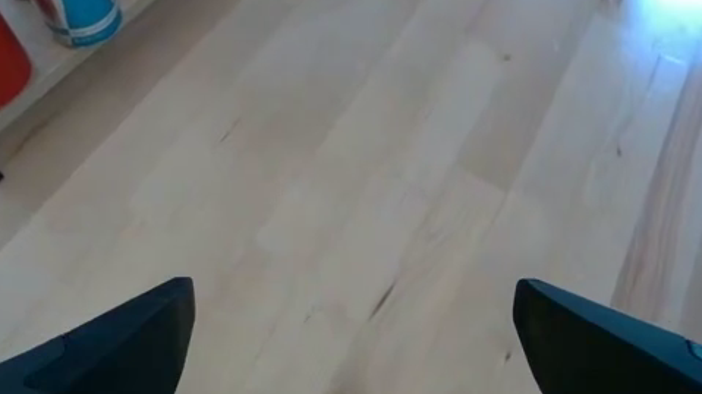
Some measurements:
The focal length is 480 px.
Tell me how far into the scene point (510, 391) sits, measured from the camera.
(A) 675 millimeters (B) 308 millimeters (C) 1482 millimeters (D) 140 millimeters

(B)

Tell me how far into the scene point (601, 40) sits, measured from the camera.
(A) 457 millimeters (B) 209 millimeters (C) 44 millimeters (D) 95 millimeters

(A)

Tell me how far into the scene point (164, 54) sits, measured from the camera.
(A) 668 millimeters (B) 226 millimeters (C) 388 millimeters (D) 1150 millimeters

(C)

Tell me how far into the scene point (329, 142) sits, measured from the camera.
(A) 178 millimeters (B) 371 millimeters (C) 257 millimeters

(B)

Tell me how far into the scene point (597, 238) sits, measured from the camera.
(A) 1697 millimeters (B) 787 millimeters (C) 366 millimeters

(C)

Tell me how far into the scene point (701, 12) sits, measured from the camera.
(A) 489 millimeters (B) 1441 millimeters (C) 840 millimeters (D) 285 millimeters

(A)

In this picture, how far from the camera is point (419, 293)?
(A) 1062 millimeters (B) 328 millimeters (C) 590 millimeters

(B)

